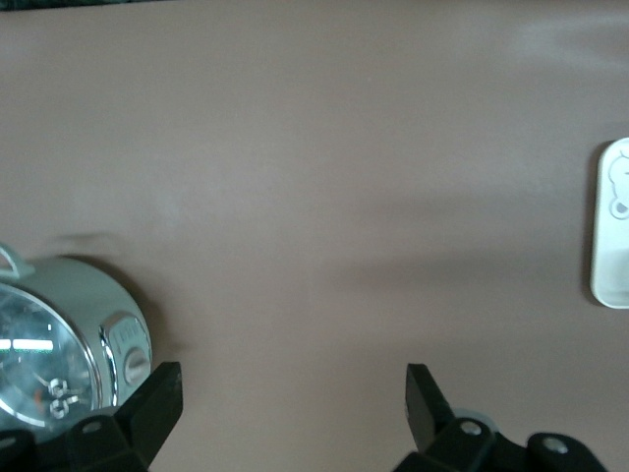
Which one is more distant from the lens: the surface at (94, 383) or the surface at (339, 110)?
The surface at (339, 110).
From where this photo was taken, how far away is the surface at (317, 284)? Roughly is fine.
515 mm.
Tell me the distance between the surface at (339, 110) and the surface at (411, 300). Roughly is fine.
268 mm.
